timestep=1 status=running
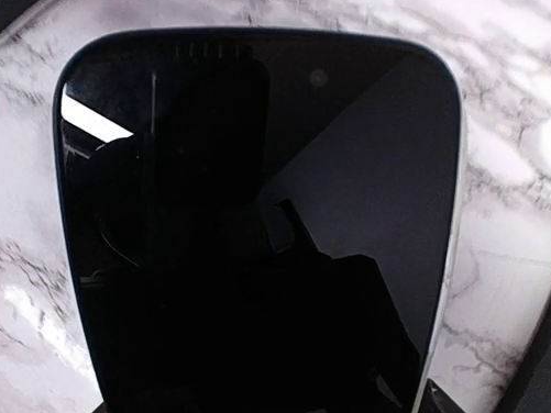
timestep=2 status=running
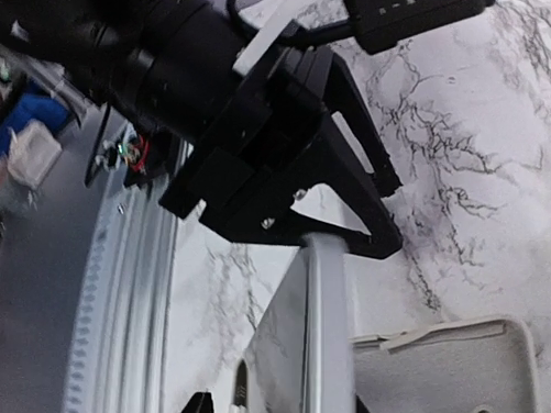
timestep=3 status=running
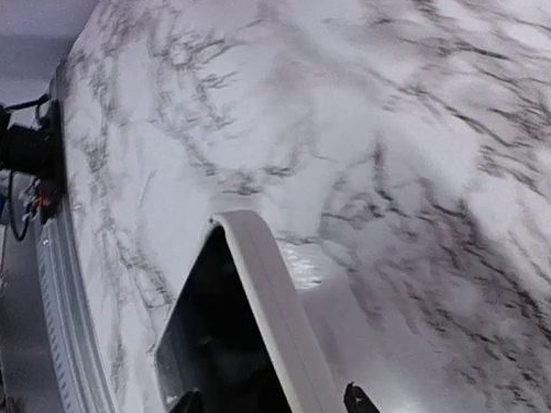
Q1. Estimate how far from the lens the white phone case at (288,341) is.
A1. 2.9 in or so.

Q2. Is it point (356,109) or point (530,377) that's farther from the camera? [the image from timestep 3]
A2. That's point (356,109).

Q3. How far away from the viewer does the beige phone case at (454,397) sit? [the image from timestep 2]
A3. 5.5 in.

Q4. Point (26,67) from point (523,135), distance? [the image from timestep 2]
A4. The distance is about 28.2 in.

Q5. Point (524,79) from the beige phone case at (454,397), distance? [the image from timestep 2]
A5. Approximately 7.7 in.

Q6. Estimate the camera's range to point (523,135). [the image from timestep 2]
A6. It's about 7.3 in away.

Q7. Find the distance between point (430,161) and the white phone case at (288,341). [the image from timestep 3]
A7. Roughly 3.5 in.

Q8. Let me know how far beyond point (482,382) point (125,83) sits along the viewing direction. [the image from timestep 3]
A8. Just about 8.6 in.

